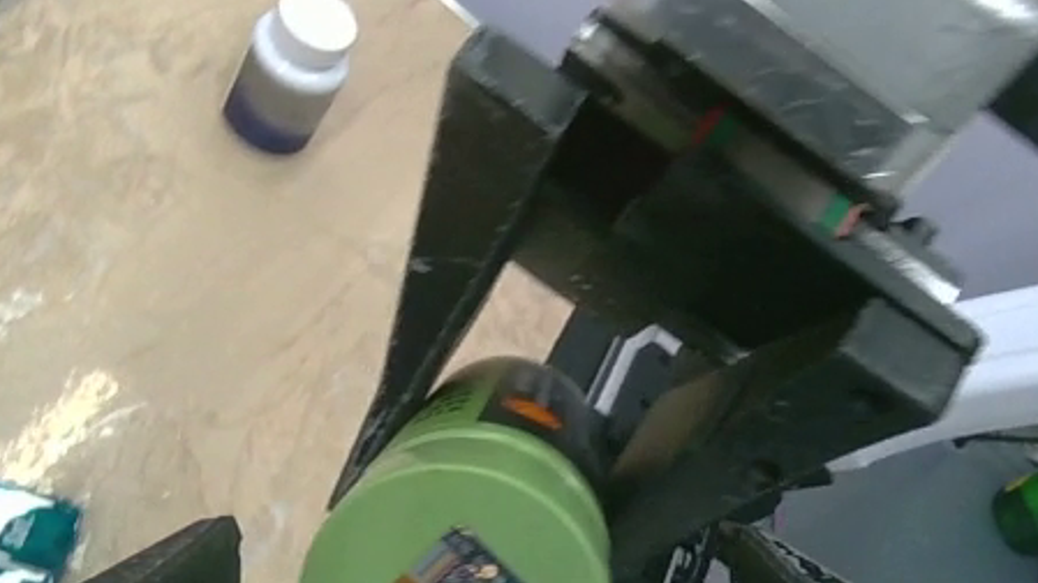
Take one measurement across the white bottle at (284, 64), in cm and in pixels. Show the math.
Real size ≈ 4.7 cm
Opposite edges: (248, 50), (340, 87)
Apparent size = √((340 − 248)² + (87 − 50)²) = 99 px
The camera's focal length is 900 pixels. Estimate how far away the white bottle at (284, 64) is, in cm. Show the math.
Distance from the camera = focal length × real size / apparent size = 900 × 4.7 / 99 = 42.7 cm
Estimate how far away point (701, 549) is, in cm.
53.1
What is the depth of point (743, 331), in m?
0.19
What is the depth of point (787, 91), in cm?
10.0
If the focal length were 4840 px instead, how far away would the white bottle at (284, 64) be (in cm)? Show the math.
Distance from the camera = focal length × real size / apparent size = 4840 × 4.7 / 99 = 229.8 cm
